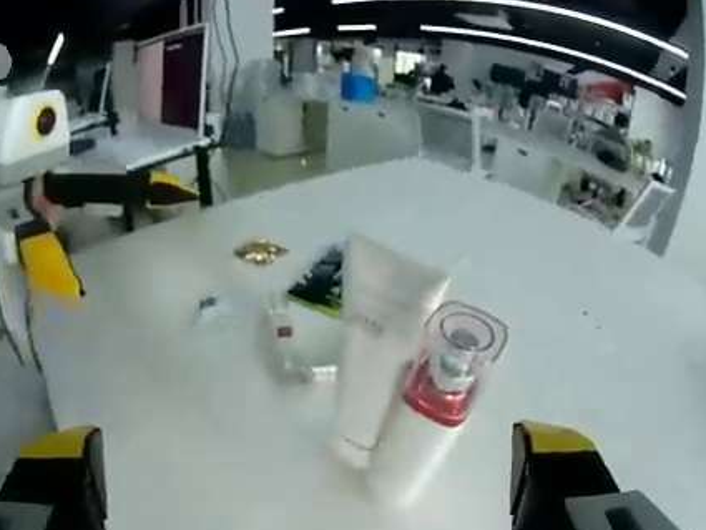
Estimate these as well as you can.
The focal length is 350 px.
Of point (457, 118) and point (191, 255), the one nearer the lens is point (191, 255).
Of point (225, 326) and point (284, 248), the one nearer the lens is point (225, 326).
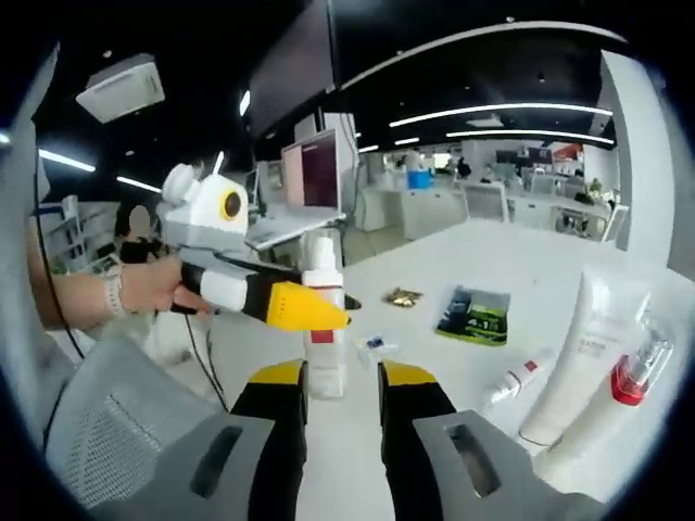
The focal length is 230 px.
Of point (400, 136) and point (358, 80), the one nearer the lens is point (358, 80).
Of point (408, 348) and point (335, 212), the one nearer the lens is point (408, 348).
